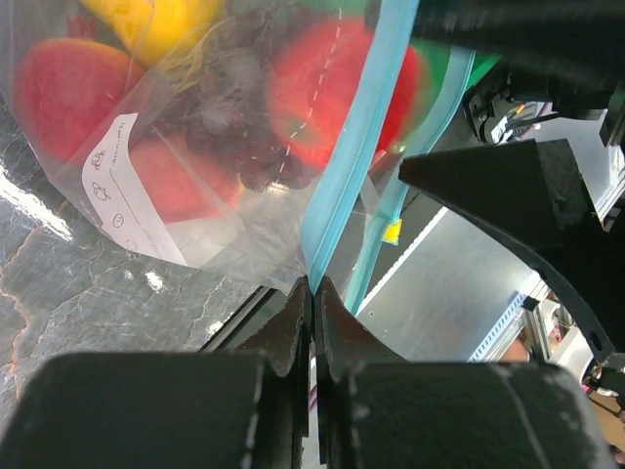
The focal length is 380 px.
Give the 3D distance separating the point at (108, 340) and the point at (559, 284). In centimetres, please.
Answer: approx. 33 centimetres
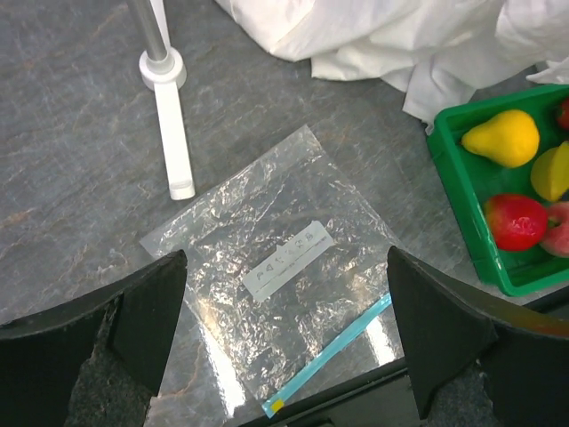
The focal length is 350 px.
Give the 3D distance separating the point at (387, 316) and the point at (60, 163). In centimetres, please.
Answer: approx. 46 centimetres
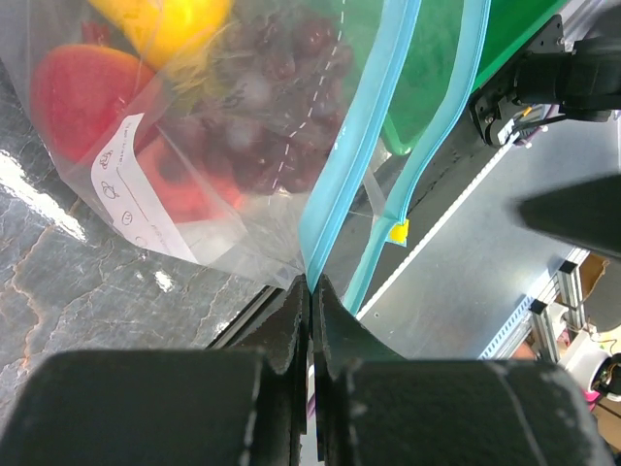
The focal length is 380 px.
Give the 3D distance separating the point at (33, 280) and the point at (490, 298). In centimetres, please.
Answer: approx. 65 centimetres
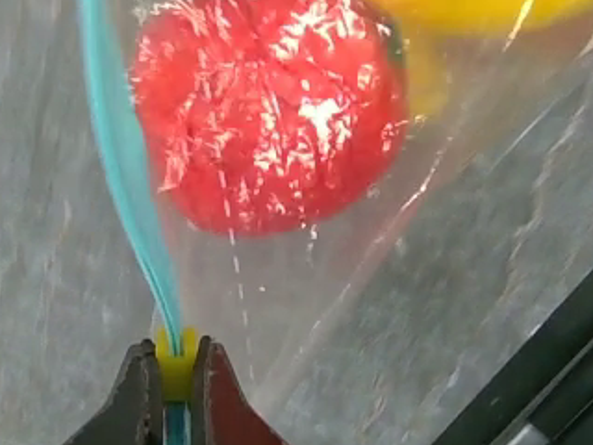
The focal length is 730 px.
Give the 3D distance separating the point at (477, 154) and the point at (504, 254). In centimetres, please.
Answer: approx. 4 centimetres
